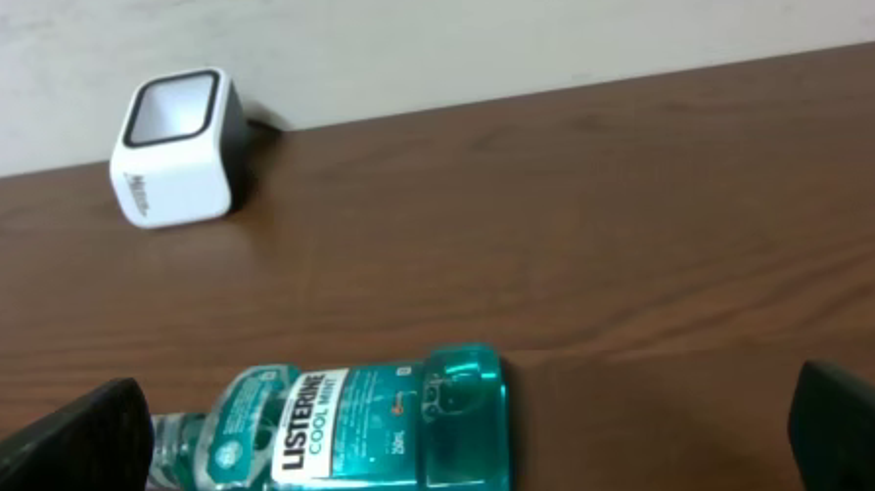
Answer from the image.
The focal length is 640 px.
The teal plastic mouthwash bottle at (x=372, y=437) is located 17.0 cm from the end effector's fingertips.
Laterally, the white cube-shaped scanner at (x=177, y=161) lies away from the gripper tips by 20.9 cm to the left.
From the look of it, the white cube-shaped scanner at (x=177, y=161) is 46.7 cm from the camera.
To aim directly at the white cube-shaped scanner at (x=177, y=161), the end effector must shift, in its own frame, down.
